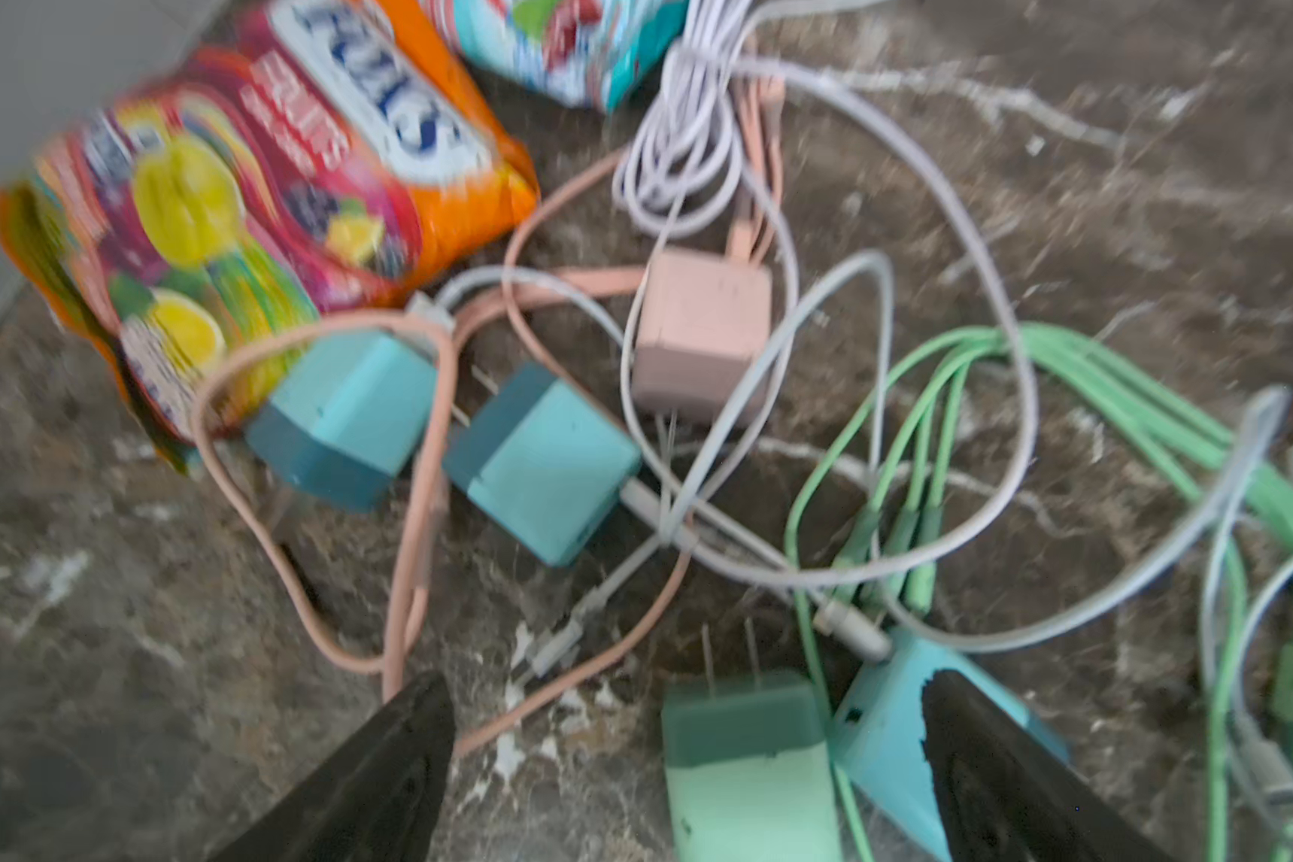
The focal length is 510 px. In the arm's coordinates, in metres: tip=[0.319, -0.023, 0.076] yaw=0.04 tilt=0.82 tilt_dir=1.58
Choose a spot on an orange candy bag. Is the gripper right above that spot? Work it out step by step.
Orange candy bag: pixel (288, 180)
Going straight down, the gripper lands at: (674, 670)
Gap right in the image ≈ -0.126 m
Gap up in the image ≈ 0.141 m
Image right, in the arm's axes = (cos(yaw), sin(yaw)) = (cos(0.04), sin(0.04)) = (0.999, 0.040)
Image up, in the arm's axes = (-sin(yaw), cos(yaw)) = (-0.040, 0.999)
Move = gap right × image right + gap up × image up = -0.126 × (0.999, 0.040) + 0.141 × (-0.040, 0.999) = (-0.132, 0.136) m
Target = tip + move = (0.319, -0.023) + (-0.132, 0.136) = (0.187, 0.113) m
Distance to move = √((-0.132)² + 0.136²) = 0.190 m
Lined up (within 0.02 m)? 0.190 ≥ 0.02, so no
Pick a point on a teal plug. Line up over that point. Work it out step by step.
Teal plug: pixel (338, 428)
Going straight down, the gripper lands at: (674, 670)
Gap right in the image ≈ -0.091 m
Gap up in the image ≈ 0.061 m
Image right, in the arm's axes = (cos(yaw), sin(yaw)) = (cos(0.04), sin(0.04)) = (0.999, 0.040)
Image up, in the arm's axes = (-sin(yaw), cos(yaw)) = (-0.040, 0.999)
Move = gap right × image right + gap up × image up = -0.091 × (0.999, 0.040) + 0.061 × (-0.040, 0.999) = (-0.093, 0.057) m
Target = tip + move = (0.319, -0.023) + (-0.093, 0.057) = (0.226, 0.034) m
Distance to move = √((-0.093)² + 0.057²) = 0.109 m
Lined up already (within 0.02 m)? 0.109 ≥ 0.02, so no
